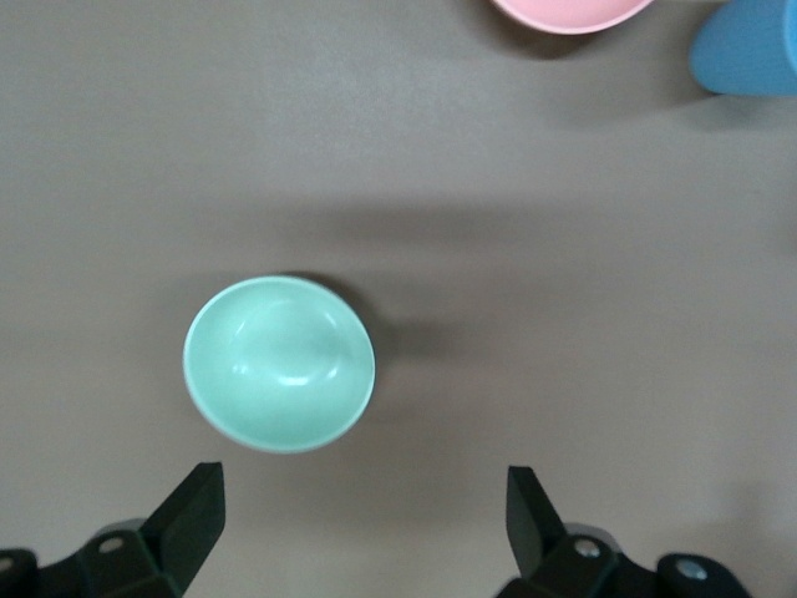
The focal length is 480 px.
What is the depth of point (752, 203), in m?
0.362
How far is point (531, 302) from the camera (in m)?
0.384
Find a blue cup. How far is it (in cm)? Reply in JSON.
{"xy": [742, 55], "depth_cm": 27.6}
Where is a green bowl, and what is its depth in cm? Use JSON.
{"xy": [280, 366], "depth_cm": 39.1}
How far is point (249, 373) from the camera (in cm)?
38.6
